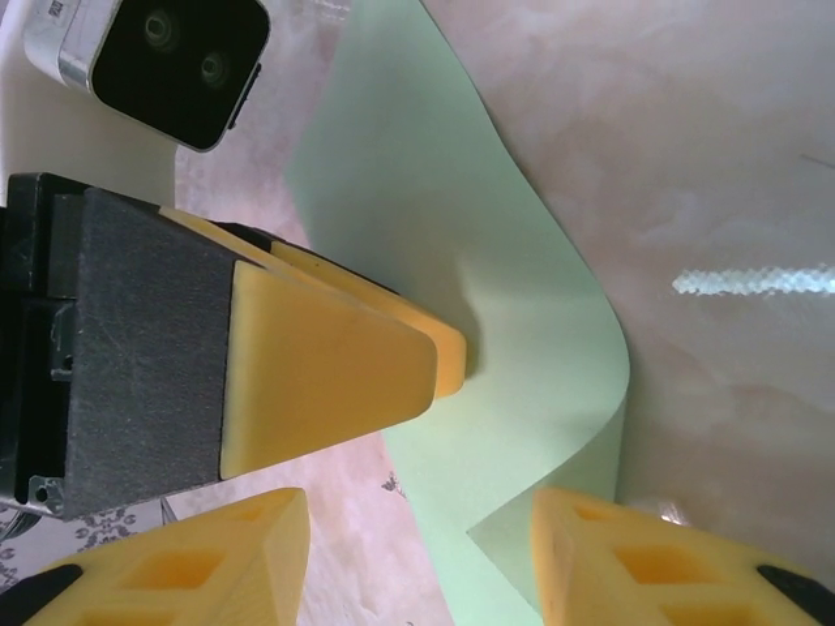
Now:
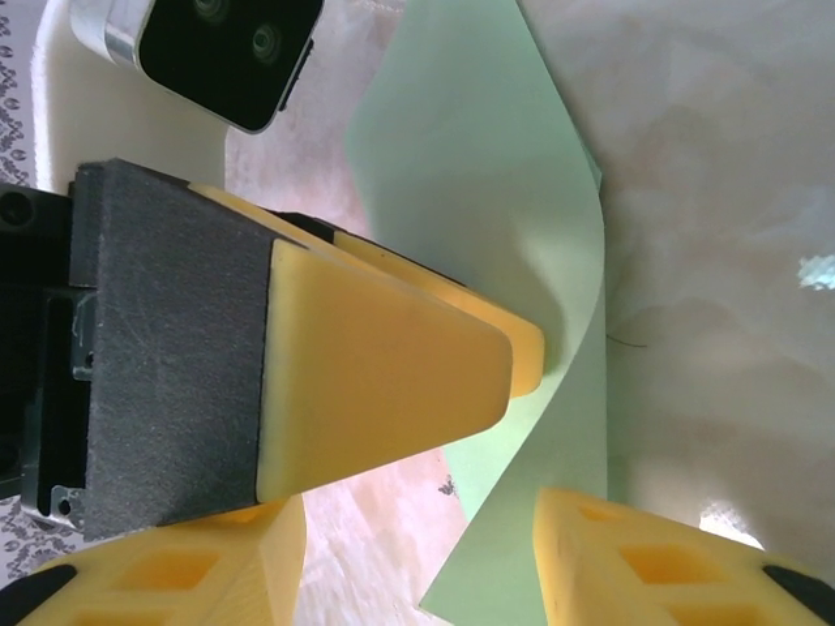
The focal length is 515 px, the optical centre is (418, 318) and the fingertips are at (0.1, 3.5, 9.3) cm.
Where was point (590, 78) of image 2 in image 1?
[505, 93]
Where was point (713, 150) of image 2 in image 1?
[606, 158]
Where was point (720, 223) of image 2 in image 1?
[614, 225]
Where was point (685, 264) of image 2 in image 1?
[587, 263]
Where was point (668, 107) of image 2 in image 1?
[572, 118]
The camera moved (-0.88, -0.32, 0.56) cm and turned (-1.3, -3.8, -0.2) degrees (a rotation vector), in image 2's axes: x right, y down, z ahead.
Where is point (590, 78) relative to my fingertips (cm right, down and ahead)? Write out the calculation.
In image 1: (505, 93)
Lens distortion: small
Without the rotation = (505, 93) rotated by (1.3, 3.8, 0.2) degrees = (543, 76)
Disparity in x = 543 - 590 = -47 px
Pixels from centre = 543 - 418 = 125 px
Depth = (focal length × move right - pixels from centre × move ahead) / disparity = (515 × (-0.88) - 125 × 0.56) / (-47) = (-453.2 - 70) / (-47) = -523.2 / (-47) = 11.1 cm
Right of the camera = (x - centre x) × depth / focal length = (590 - 418) × 11.1 / 515 = 3.7 cm
Down from the camera = (y - centre y) × depth / focal length = (78 - 318) × 11.1 / 515 = -5.2 cm
From the fingertips = (right, down, depth) - fingertips = (3.7, -5.2, 11.1) - (0.1, 3.5, 9.3) = (3.6, -8.7, 1.8) cm
If I closed now, would that point be between the fingertips? no
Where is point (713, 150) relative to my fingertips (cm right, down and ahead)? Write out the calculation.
In image 1: (606, 158)
Lens distortion: small
Without the rotation = (606, 158) rotated by (1.3, 3.8, 0.2) degrees = (648, 141)
Disparity in x = 648 - 713 = -65 px
Pixels from centre = 648 - 418 = 230 px
Depth = (focal length × move right - pixels from centre × move ahead) / disparity = (515 × (-0.88) - 230 × 0.56) / (-65) = (-453.2 - 128.8) / (-65) = -582 / (-65) = 9.0 cm
Right of the camera = (x - centre x) × depth / focal length = (713 - 418) × 9.0 / 515 = 5.2 cm
Down from the camera = (y - centre y) × depth / focal length = (150 - 318) × 9.0 / 515 = -2.9 cm
From the fingertips = (right, down, depth) - fingertips = (5.2, -2.9, 9.0) - (0.1, 3.5, 9.3) = (5.1, -6.4, -0.3) cm
If I closed now, would that point be between the fingertips? no
